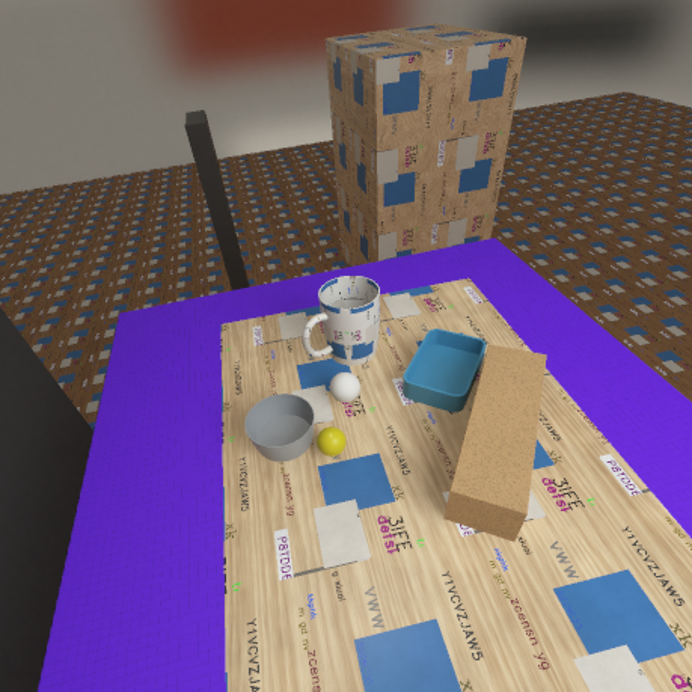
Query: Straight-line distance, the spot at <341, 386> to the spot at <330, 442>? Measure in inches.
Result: 3.3
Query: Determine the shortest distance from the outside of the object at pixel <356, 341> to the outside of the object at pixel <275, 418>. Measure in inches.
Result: 2.9
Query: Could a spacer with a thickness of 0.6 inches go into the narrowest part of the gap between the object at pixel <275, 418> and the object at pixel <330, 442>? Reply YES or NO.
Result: NO
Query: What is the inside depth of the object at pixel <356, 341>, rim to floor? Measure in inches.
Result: 3.7
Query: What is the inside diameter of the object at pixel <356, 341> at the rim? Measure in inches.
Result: 3.1
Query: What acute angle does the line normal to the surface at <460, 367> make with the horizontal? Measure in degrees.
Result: 90
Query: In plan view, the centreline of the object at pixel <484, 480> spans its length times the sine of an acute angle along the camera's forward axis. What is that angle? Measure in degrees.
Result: 68
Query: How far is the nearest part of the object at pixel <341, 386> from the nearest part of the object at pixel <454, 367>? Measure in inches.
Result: 2.2
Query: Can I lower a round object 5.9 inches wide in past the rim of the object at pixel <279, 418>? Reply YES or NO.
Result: NO
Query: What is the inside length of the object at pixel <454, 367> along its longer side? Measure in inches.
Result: 4.5
